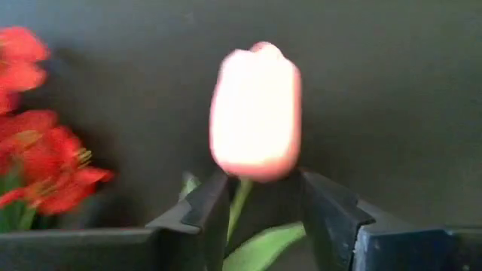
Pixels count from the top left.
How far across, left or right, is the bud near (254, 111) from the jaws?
7mm left
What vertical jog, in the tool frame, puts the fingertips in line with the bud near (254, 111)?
33mm up
